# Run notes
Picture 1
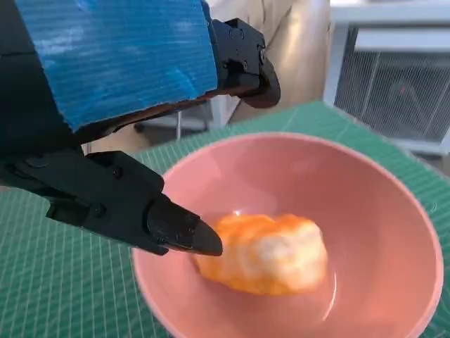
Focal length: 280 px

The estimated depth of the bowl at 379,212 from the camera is 22 cm.
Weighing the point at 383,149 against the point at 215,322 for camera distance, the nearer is the point at 215,322.
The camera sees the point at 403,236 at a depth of 20 cm.
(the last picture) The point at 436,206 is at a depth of 31 cm.
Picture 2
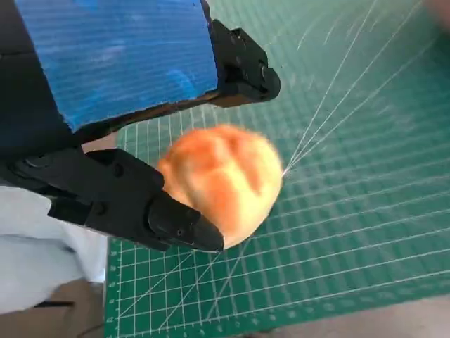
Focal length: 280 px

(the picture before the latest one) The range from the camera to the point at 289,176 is 28 cm.
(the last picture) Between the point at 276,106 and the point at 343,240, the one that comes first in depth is the point at 343,240.
